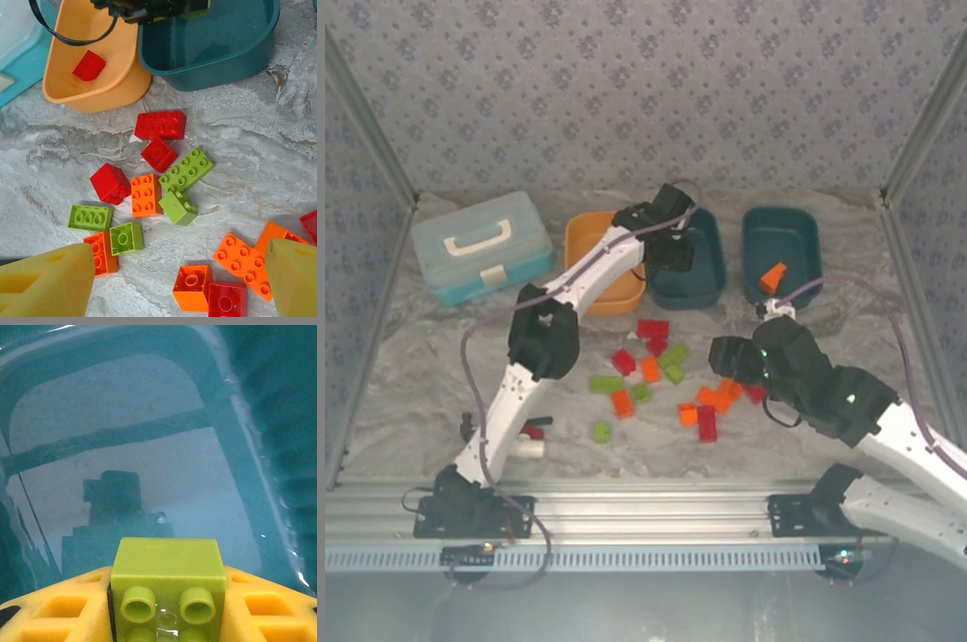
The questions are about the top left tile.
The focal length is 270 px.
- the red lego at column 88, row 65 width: 4 cm.
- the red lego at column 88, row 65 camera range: 42 cm.
